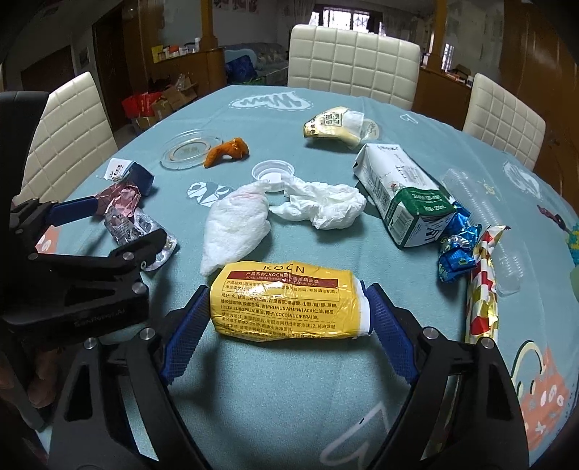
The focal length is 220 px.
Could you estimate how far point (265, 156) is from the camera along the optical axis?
0.25 metres

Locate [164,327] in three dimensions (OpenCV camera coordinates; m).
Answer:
(-0.049, 0.038, 0.072)

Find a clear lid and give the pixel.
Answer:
[190,152]

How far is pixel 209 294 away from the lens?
0.11 meters

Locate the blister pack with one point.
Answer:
(141, 231)

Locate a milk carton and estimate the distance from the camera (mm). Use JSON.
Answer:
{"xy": [402, 191], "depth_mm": 152}

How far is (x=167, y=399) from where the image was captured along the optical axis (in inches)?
1.64

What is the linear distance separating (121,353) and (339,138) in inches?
10.88

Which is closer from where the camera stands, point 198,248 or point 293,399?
point 293,399

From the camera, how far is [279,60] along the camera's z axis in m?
3.81

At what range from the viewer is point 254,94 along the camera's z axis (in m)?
0.44

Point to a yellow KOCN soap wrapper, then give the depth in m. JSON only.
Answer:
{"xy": [285, 303], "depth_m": 0.106}

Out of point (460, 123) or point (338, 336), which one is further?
point (460, 123)

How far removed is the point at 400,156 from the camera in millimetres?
181

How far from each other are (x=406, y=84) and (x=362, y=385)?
0.72 metres

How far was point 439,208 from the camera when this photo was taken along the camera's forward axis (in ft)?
0.46

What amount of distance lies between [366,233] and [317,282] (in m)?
0.08

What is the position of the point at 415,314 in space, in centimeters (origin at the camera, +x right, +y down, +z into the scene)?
(8.6, 5.6, 12.7)

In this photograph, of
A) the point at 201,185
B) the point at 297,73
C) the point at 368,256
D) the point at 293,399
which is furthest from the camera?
the point at 297,73

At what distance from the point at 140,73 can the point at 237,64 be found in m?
1.18

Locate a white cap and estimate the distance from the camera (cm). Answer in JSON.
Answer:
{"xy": [273, 171], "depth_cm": 21.6}

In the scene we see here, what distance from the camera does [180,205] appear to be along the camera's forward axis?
0.625 ft

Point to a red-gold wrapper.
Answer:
[483,285]
